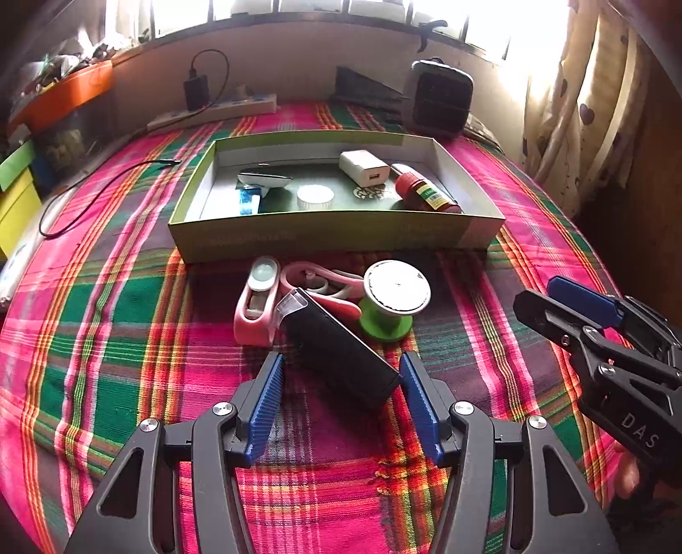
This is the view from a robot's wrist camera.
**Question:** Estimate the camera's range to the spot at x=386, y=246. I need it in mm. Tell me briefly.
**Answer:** It's 180mm away.

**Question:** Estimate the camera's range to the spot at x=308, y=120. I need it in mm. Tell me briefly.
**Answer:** It's 358mm away.

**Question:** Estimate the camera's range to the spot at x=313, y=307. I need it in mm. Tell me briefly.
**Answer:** It's 120mm away.

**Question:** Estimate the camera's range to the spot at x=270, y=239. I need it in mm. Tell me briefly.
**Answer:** It's 157mm away.

